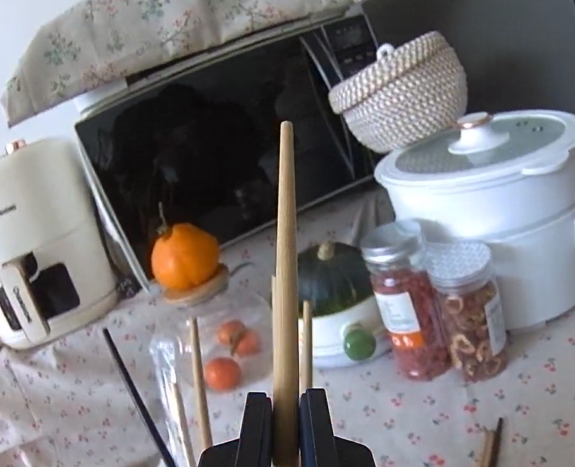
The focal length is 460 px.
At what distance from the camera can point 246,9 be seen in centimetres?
59.4

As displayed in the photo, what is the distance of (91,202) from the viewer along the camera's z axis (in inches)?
28.41

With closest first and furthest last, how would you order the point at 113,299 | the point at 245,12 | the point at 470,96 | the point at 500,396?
the point at 500,396
the point at 245,12
the point at 113,299
the point at 470,96

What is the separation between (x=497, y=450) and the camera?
1.056 ft

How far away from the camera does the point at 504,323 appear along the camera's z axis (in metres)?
0.426

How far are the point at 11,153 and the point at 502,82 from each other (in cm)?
77.3

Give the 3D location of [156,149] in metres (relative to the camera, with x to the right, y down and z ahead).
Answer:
(-0.175, -0.114, 0.610)

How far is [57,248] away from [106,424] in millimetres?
286

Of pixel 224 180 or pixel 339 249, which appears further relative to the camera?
pixel 224 180

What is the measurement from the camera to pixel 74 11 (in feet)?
1.727

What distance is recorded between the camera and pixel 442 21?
0.755 metres

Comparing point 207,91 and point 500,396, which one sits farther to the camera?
point 207,91

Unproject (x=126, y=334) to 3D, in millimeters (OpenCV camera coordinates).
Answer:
(-246, 150, 680)

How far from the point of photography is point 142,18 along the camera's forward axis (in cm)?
55.3

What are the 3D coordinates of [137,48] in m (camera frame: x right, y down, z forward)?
(-0.189, -0.240, 0.551)

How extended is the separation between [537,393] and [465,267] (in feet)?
0.438

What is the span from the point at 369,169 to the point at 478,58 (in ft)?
0.931

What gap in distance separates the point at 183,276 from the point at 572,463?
16.92 inches

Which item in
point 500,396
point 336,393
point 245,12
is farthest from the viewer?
point 245,12

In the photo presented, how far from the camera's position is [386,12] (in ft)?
2.857

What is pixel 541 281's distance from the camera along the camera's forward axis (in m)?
0.403

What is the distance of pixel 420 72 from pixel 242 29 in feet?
0.828

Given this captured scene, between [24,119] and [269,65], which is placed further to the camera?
[269,65]
